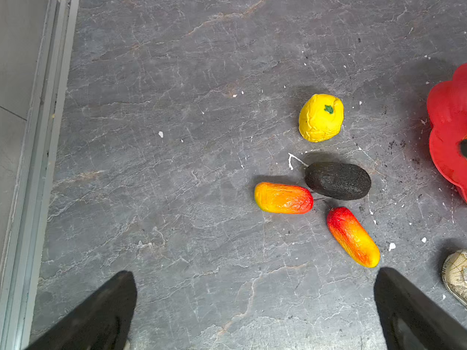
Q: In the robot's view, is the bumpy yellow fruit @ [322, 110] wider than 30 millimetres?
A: Yes
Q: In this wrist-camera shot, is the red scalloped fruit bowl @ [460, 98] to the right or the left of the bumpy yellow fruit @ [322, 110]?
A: Right
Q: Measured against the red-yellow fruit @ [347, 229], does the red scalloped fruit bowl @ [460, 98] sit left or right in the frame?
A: Right
